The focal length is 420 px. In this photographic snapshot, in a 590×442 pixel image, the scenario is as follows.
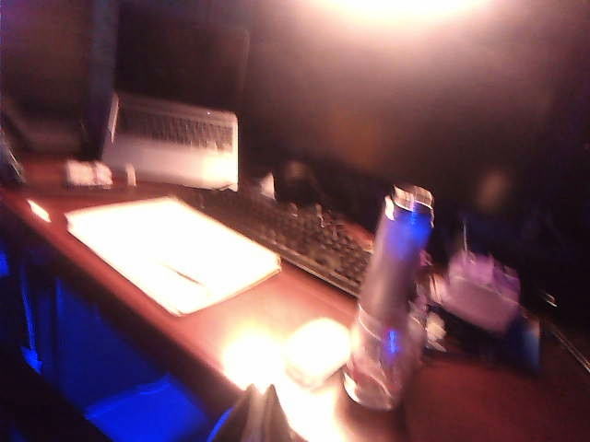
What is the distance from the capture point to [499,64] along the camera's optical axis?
760 millimetres

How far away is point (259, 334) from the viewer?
1.809 ft

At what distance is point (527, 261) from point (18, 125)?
4.159 ft

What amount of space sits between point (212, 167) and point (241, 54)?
318mm

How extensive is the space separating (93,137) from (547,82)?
98.8 cm

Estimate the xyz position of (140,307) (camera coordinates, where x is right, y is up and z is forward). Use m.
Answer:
(-0.214, -0.112, 0.554)

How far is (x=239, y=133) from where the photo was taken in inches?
45.13

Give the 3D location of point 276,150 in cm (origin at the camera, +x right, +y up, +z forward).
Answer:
(-7.0, 18.8, 109.5)

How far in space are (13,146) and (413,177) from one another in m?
0.890

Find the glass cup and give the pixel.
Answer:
(376, 366)

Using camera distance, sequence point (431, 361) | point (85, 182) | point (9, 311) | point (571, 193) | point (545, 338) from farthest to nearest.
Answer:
point (9, 311) → point (571, 193) → point (85, 182) → point (545, 338) → point (431, 361)

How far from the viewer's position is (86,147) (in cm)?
103.0

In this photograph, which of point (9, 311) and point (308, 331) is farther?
point (9, 311)

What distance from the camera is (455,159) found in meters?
0.833

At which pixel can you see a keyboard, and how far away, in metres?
(295, 236), 0.802 metres

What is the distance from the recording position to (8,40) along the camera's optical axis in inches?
40.09

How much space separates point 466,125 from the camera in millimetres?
810

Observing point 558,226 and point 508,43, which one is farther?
point 558,226

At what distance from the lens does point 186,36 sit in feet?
3.461
